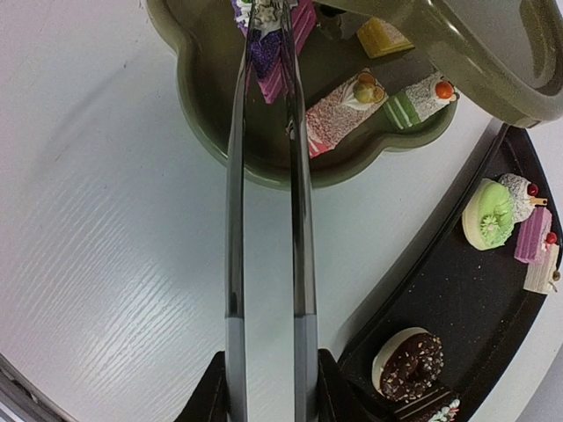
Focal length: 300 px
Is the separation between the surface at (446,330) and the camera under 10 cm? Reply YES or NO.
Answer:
NO
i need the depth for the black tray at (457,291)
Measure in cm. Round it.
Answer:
26 cm
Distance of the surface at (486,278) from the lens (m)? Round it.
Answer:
0.27 m
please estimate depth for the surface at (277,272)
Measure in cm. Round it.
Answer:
21 cm
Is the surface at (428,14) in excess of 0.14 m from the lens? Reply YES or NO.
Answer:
NO
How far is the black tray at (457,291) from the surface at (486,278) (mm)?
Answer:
50 mm
